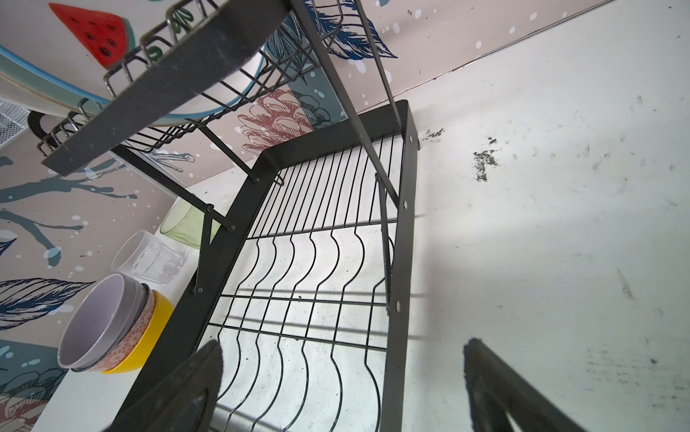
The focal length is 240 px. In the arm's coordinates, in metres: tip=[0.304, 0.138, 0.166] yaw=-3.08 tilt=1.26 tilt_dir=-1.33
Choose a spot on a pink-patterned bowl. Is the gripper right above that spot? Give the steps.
Pink-patterned bowl: pixel (123, 348)
Spot straight below the gripper: (432, 399)
Gap right in the image ≈ -0.372 m
Gap up in the image ≈ 0.070 m
Image right, in the arm's axes = (cos(yaw), sin(yaw)) = (cos(-3.08), sin(-3.08)) = (-0.998, -0.062)
Image up, in the arm's axes = (-sin(yaw), cos(yaw)) = (0.062, -0.998)
Move = gap right · image right + gap up · image up = -0.372 · (-0.998, -0.062) + 0.070 · (0.062, -0.998) = (0.376, -0.047) m
New position = tip + move = (0.304, 0.138) + (0.376, -0.047) = (0.680, 0.091) m
Length of the move = √(0.376² + (-0.047)²) = 0.379 m
Lined up (within 0.02 m)? 0.379 ≥ 0.02, so no
